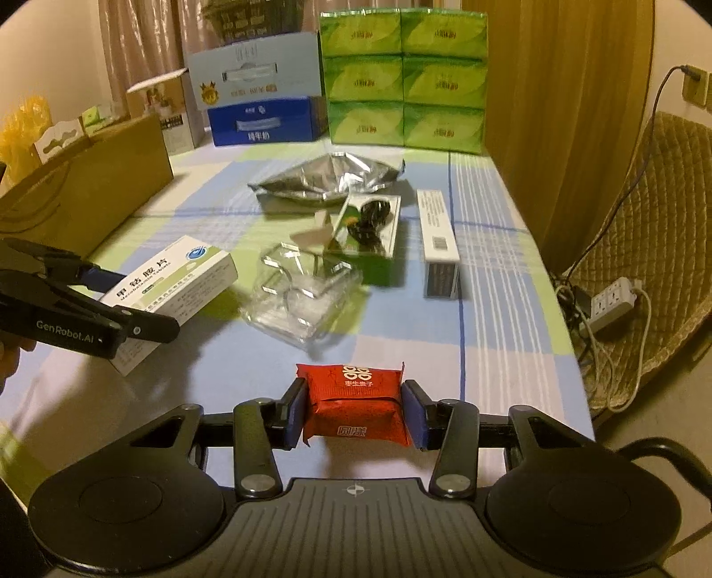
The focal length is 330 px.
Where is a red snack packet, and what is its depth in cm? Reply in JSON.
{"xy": [352, 402], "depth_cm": 12.8}
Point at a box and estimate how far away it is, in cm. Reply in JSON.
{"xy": [167, 95], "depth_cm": 49.8}
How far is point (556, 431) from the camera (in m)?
0.072
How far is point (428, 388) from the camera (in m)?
0.204
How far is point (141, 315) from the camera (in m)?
0.172
